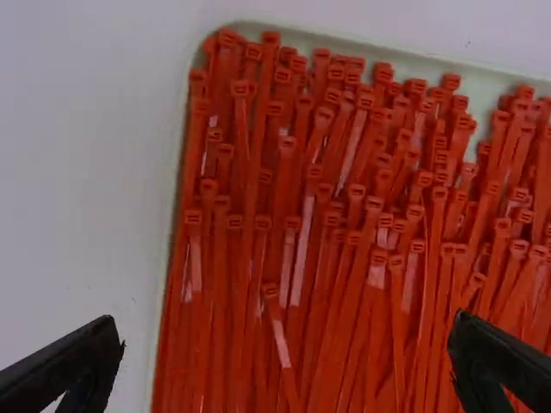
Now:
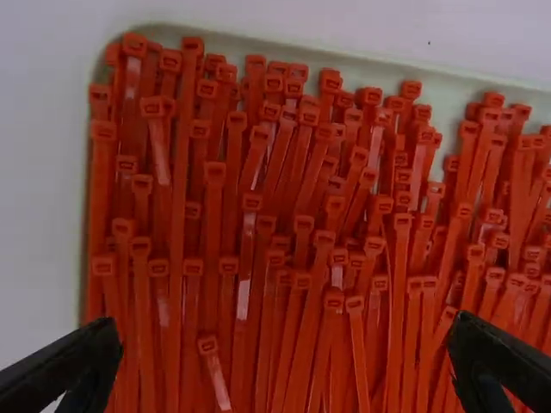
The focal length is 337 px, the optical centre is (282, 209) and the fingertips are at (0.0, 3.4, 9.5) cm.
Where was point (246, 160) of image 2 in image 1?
[311, 136]
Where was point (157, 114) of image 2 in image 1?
[243, 94]
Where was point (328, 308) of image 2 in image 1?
[374, 263]
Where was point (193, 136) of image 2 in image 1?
[269, 114]
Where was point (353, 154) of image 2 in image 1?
[400, 135]
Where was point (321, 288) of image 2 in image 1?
[369, 246]
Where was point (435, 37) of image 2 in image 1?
[474, 37]
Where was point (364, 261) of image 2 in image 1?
[406, 225]
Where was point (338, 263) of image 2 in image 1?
[384, 226]
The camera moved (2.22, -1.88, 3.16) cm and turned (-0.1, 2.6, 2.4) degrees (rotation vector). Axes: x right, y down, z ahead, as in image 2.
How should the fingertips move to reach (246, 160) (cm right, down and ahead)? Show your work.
Match in image 1: (311, 136)
Lens distortion: small
With the camera's turn undone = (311, 136) rotated by (0.1, -2.6, -2.4) degrees = (293, 135)
Shift in x = 293 - 246 = 47 px
Pixels from centre = 293 - 282 = 11 px
Depth = (focal length · move right - pixels from centre · move ahead) / shift = (337 · 2.22 - 11 · 3.16) / 47 = (748.14 - 34.76) / 47 = 713.38 / 47 = 15.2 cm
Right of the camera = (x - centre x) · depth / focal length = (246 - 282) · 15.2 / 337 = -1.6 cm
Down from the camera = (y - centre y) · depth / focal length = (160 - 209) · 15.2 / 337 = -2.2 cm
From the fingertips = (right, down, depth) - fingertips = (-1.6, -2.2, 15.2) - (0.0, 3.4, 9.5) = (-1.6, -5.6, 5.7) cm
Would closing now pinch that exact spot? no
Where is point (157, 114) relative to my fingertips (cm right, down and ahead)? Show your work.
Match in image 1: (243, 94)
Lens distortion: small
With the camera's turn undone = (243, 94) rotated by (0.1, -2.6, -2.4) degrees = (223, 95)
Shift in x = 223 - 157 = 66 px
Pixels from centre = 223 - 282 = -59 px
Depth = (focal length · move right - pixels from centre · move ahead) / shift = (337 · 2.22 - (-59) · 3.16) / 66 = (748.14 - (-186.44)) / 66 = 934.58 / 66 = 14.2 cm
Right of the camera = (x - centre x) · depth / focal length = (157 - 282) · 14.2 / 337 = -5.3 cm
Down from the camera = (y - centre y) · depth / focal length = (114 - 209) · 14.2 / 337 = -4.0 cm
From the fingertips = (right, down, depth) - fingertips = (-5.3, -4.0, 14.2) - (0.0, 3.4, 9.5) = (-5.3, -7.4, 4.7) cm
Would closing now pinch that exact spot? no
